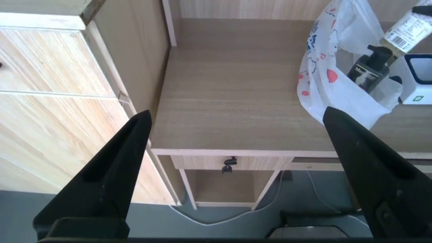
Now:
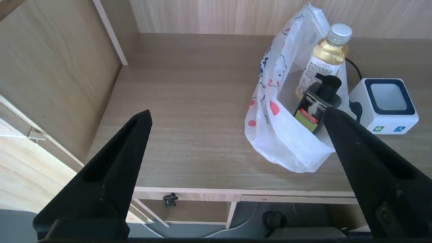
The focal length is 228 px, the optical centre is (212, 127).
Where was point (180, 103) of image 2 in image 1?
[231, 79]
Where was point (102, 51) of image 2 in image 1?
[160, 30]
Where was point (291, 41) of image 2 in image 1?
[340, 19]
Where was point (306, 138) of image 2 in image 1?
[363, 100]
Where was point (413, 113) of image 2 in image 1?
out of view
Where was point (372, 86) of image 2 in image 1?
[411, 60]
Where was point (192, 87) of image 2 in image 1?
[240, 65]
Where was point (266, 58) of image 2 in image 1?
[314, 35]
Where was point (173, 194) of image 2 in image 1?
[234, 157]
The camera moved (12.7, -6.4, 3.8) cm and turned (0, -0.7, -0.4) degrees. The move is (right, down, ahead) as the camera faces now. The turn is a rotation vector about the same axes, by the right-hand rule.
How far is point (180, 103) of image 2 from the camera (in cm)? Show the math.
Same point in image 1: (231, 79)
Lens distortion: small
Corrected for the turn = (231, 79) rotated by (0, 0.7, 0.4) degrees = (234, 79)
Shift in x = 234 - 180 = 54 px
Pixels from centre = 234 - 212 = 22 px
Depth = (focal length × move right - pixels from centre × move ahead) / shift = (228 × 12.7 - 22 × 3.8) / 54 = (2895.6 - 83.6) / 54 = 2812 / 54 = 52.1 cm
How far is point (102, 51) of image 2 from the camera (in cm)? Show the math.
Same point in image 1: (160, 30)
Lens distortion: small
Corrected for the turn = (160, 30) rotated by (0, 0.7, 0.4) degrees = (164, 30)
Shift in x = 164 - 102 = 62 px
Pixels from centre = 164 - 212 = -48 px
Depth = (focal length × move right - pixels from centre × move ahead) / shift = (228 × 12.7 - (-48) × 3.8) / 62 = (2895.6 - (-182.4)) / 62 = 3078 / 62 = 49.6 cm
